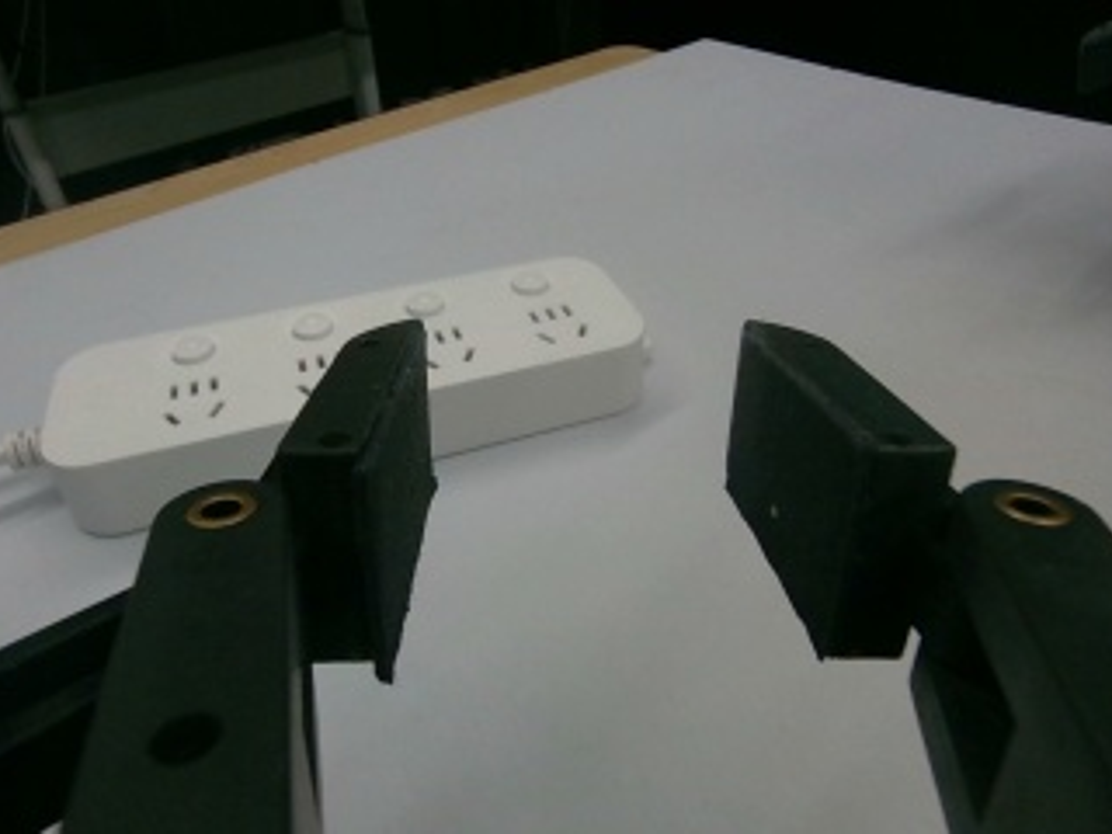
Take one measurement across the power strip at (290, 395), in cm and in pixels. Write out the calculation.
Actual span ≈ 20.2 cm
Edge pixels: (47, 454), (638, 313)
Span in the image = √((638 - 47)² + (454 - 313)²) = 608 px
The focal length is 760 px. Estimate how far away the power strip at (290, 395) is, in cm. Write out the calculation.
Distance from the camera = focal length × actual span / span in the image = 760 × 20.2 / 608 = 25.2 cm
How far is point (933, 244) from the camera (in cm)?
38.2
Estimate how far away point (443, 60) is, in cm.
206.5
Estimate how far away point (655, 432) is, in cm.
27.8
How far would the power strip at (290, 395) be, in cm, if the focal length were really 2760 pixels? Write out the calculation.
Distance from the camera = focal length × actual span / span in the image = 2760 × 20.2 / 608 = 91.7 cm
